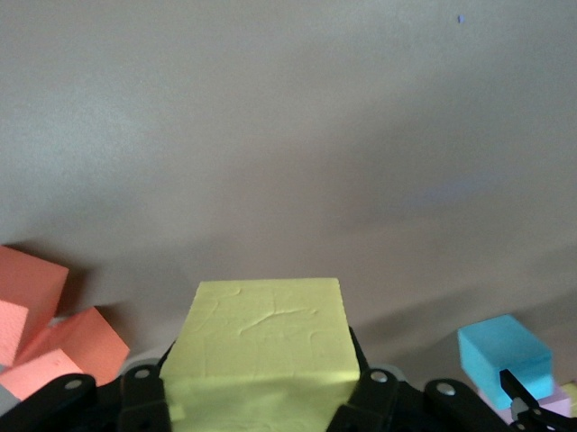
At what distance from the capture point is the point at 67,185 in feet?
0.962

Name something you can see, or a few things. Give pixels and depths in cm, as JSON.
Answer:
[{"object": "yellow block", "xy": [261, 333], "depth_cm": 12.7}]

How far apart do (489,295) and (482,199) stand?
0.114m

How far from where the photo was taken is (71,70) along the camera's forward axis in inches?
10.40

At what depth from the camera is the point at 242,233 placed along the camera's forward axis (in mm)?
323

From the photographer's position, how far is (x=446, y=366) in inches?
15.91

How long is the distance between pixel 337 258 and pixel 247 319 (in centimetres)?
21.6

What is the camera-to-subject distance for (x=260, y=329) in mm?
129

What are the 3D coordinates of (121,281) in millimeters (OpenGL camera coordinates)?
(-160, -58, -328)

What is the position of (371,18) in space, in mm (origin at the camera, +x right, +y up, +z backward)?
(63, 158, -272)

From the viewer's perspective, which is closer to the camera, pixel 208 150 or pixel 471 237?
pixel 208 150

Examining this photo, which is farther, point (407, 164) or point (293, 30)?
point (407, 164)

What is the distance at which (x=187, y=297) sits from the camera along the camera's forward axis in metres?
0.340

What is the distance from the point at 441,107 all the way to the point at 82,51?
0.957 ft

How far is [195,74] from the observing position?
0.274 m

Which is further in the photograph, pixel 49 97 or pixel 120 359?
pixel 120 359

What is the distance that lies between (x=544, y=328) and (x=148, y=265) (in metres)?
0.439

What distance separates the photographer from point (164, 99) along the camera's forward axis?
10.93 inches
